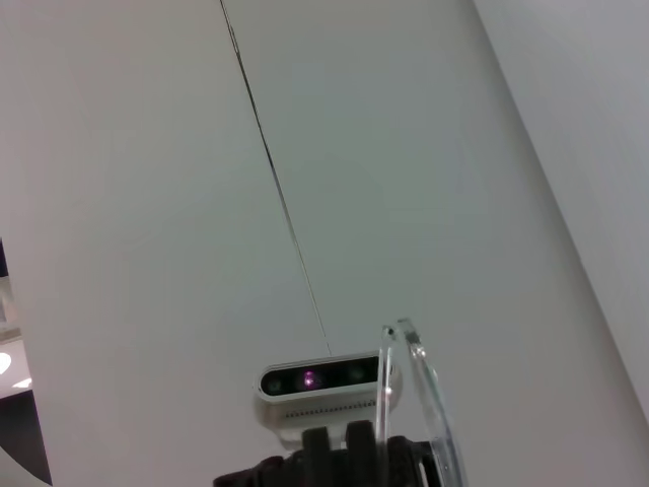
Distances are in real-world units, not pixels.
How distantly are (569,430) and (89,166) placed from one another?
0.705 meters

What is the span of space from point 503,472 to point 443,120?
0.456 m

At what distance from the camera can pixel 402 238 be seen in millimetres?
805

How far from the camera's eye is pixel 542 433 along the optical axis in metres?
0.760

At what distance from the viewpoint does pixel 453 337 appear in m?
0.783

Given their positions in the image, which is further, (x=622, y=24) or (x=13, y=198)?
(x=13, y=198)

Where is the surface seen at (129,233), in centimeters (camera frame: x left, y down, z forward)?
(26.7, -1.5, 81.6)

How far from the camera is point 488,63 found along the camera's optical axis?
2.782 feet

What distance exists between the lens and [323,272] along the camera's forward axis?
800 mm

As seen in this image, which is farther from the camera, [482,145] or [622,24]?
[482,145]

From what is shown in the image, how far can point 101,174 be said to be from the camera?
2.727ft

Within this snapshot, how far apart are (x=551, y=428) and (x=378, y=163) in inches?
15.65

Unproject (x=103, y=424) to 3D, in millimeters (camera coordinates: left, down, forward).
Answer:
(285, 225, 776)

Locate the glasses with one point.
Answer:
(416, 387)

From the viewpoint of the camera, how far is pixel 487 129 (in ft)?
2.720

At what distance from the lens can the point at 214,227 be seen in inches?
32.03

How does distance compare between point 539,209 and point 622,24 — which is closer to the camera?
point 622,24

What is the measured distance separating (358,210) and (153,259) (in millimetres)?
277
